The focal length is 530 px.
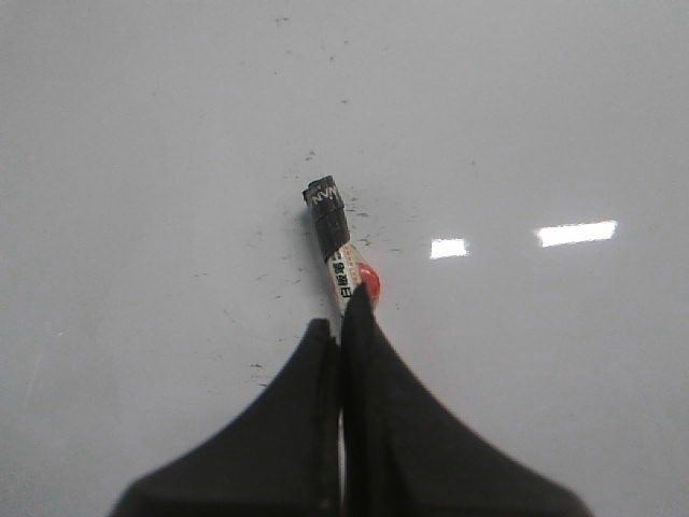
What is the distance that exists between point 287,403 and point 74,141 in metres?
0.334

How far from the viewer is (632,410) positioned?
30.4cm

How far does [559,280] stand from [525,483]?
0.904 ft

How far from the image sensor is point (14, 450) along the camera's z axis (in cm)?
34.1

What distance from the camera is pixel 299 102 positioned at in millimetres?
343

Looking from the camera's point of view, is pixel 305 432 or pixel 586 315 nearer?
pixel 305 432

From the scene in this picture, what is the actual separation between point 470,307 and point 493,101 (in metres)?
0.128

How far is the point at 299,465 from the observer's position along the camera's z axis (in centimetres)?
6.2

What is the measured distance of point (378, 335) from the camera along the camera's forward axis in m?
0.108

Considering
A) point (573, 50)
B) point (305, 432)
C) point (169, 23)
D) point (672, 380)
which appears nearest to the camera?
point (305, 432)

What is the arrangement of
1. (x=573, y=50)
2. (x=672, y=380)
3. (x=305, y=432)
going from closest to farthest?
(x=305, y=432), (x=672, y=380), (x=573, y=50)

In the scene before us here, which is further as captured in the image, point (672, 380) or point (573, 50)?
point (573, 50)

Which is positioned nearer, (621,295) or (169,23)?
(621,295)

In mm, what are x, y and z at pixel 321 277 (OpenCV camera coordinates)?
(-15, 27, 331)

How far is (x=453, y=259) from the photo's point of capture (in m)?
0.323

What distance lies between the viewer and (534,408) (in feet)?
1.017

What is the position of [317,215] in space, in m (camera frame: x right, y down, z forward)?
(-0.017, -0.011, 0.307)

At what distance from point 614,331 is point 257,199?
0.228 m

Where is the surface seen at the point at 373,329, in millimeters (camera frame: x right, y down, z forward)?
(6, 19, 108)

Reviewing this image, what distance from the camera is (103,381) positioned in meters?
0.338

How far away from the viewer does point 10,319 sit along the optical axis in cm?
35.0

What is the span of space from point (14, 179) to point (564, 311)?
1.197 feet

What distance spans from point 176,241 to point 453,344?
187 millimetres
